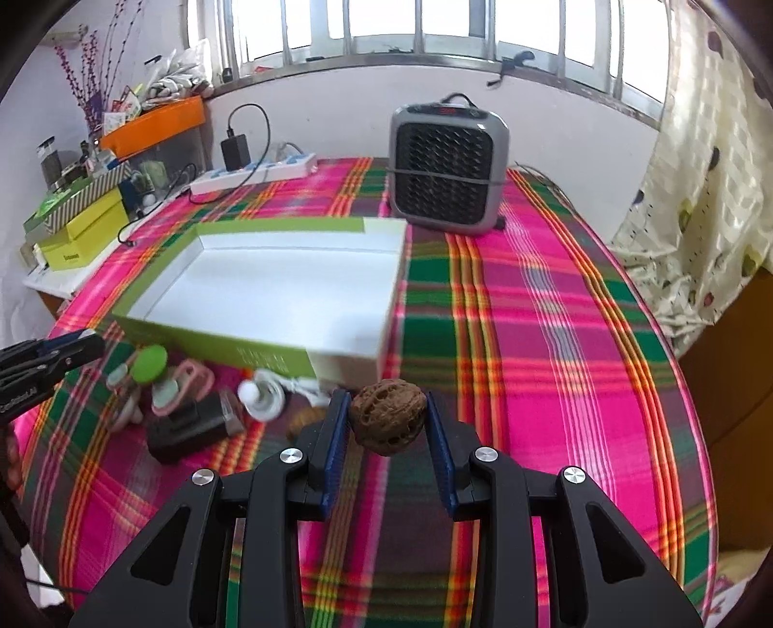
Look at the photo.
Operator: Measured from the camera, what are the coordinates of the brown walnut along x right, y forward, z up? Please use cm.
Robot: (0.1, 9.8, -3.4)
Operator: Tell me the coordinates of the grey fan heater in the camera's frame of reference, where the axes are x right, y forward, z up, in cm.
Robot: (5.7, 24.2, 14.3)
